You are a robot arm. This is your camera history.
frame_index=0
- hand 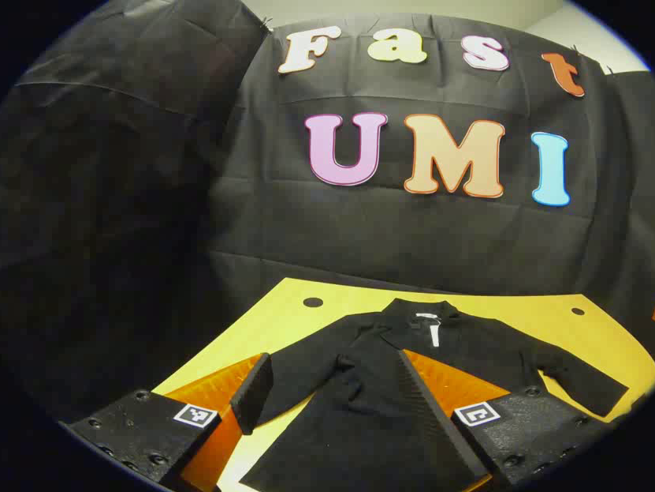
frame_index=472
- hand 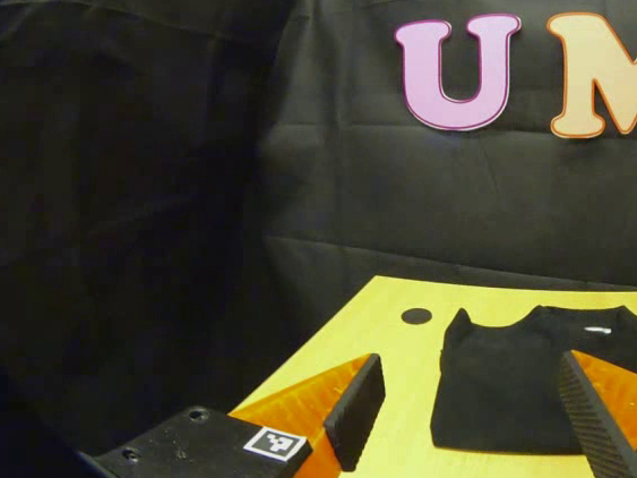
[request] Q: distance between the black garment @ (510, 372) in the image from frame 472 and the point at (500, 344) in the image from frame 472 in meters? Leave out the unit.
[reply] 0.056
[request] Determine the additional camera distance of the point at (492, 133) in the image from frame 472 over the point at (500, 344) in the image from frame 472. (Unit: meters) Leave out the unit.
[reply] 0.221
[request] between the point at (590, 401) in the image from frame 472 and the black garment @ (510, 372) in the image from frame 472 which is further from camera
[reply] black garment @ (510, 372) in the image from frame 472
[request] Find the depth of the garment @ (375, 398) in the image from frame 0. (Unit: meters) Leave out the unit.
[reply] 0.287
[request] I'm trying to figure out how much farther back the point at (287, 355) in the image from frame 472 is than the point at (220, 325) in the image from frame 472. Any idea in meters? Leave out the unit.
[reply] 0.248
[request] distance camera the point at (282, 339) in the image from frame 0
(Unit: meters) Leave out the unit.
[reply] 0.440
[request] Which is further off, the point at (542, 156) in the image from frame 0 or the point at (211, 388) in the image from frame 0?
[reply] point at (542, 156) in the image from frame 0
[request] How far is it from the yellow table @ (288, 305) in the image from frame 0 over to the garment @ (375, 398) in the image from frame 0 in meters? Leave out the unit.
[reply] 0.339
